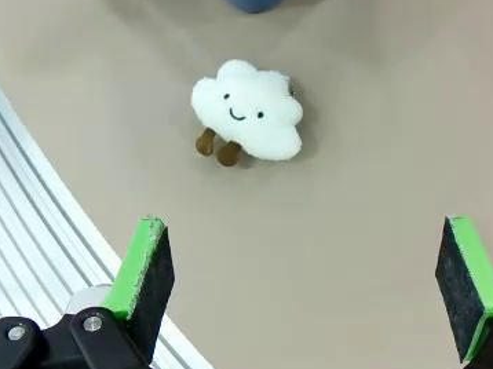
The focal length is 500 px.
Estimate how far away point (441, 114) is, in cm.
41.5
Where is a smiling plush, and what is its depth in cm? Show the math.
Location: (245, 106)
Edges: (197, 116), (301, 106)
Size in pixels = √((301 - 197)² + (116 - 106)²) = 104 px
Actual size ≈ 8.8 cm
Depth = focal length × actual size / size in pixels = 500 × 8.8 / 104 = 42.3 cm
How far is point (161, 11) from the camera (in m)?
0.492
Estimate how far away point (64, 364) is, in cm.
8.8
